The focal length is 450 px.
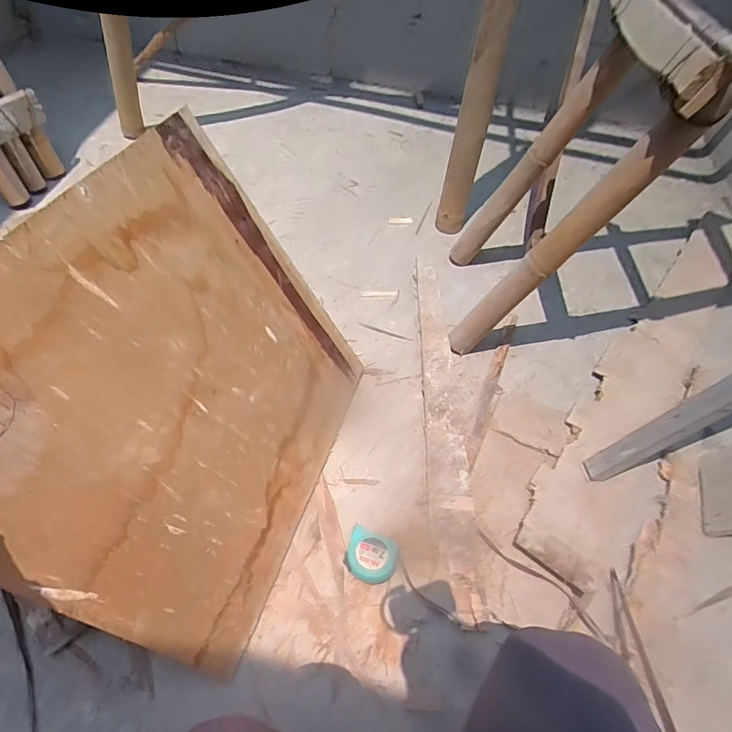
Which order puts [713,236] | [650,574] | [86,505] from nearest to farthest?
[86,505]
[650,574]
[713,236]

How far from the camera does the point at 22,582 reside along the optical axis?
14.82 inches

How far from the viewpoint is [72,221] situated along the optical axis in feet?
1.53

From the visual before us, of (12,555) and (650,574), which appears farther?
(650,574)

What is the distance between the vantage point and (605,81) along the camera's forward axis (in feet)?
3.15

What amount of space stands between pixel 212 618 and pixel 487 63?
46.39 inches

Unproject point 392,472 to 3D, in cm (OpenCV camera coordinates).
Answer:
(4.3, 19.3, 79.8)

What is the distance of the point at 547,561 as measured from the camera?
0.69 m

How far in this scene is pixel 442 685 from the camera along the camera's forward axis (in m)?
0.60

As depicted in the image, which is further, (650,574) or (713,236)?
(713,236)

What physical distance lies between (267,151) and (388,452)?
1.06 m

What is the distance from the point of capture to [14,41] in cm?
164.6

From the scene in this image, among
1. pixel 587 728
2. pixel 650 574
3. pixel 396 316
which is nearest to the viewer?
pixel 587 728

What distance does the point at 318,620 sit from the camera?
631 millimetres

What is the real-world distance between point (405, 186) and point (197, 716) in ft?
4.45

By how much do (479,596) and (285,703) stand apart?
1.029 feet

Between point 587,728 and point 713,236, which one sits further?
point 713,236

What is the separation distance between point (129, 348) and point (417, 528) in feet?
1.67

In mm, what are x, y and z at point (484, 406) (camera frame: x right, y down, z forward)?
(227, 85, 911)

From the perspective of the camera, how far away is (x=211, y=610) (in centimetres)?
54.9

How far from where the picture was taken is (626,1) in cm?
86.9

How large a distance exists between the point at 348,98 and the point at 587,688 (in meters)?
1.85

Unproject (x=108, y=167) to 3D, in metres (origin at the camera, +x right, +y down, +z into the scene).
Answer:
(-0.294, -0.223, 0.510)
